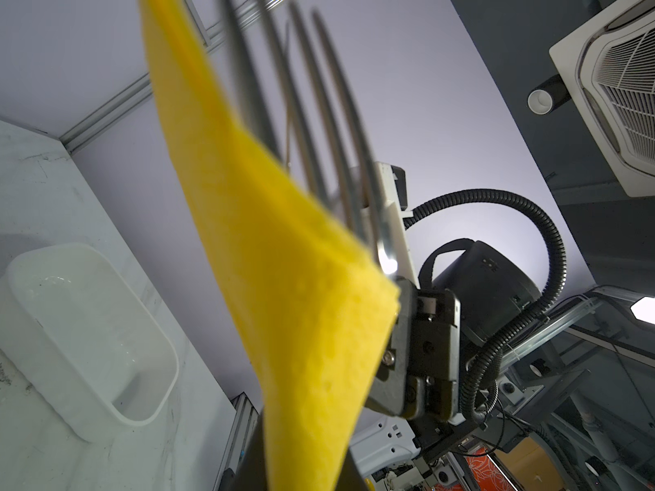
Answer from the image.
What's the z-distance of the point at (19,221) from the camera? A rough figure will do.
37 cm

Estimate the distance between the camera and the point at (582,84). A rough figure will do.
164 cm

Is the gap between the camera and the point at (75,186) smaller than 77 cm? Reply YES or NO.
YES

Judging by depth only, is the point at (462,167) nearer to the viewer than the point at (15,62)? Reply YES or NO.
NO

